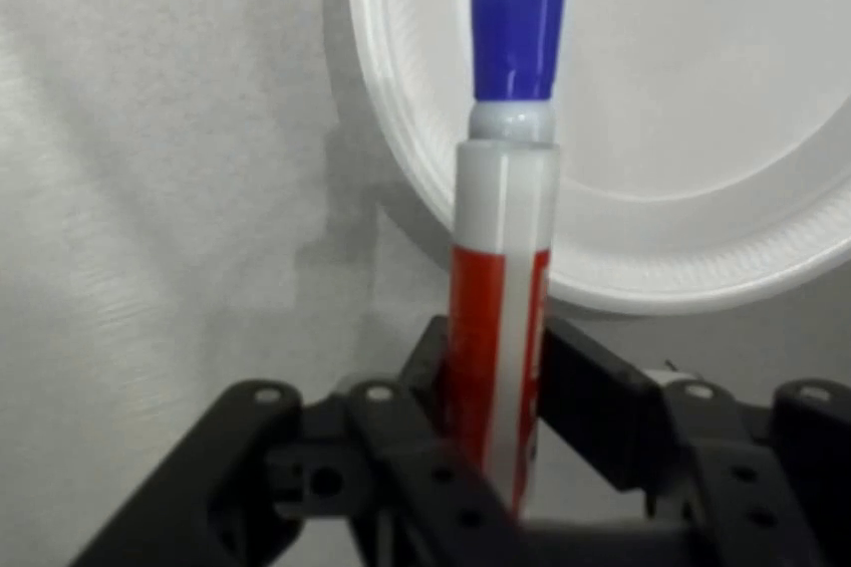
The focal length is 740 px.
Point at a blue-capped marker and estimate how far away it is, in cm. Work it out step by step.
Pixel: (517, 42)
Edge pixels: (454, 226), (553, 231)
Size in the image = sqrt((553 - 454)^2 + (231 - 226)^2) = 99 px
Actual size ≈ 1.8 cm
Depth = focal length * actual size / size in the image = 740 * 1.8 / 99 = 13.5 cm
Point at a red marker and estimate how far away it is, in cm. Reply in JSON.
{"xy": [481, 343], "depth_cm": 13.9}
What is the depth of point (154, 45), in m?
0.23
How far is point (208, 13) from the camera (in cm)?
23.0
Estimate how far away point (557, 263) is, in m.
0.25
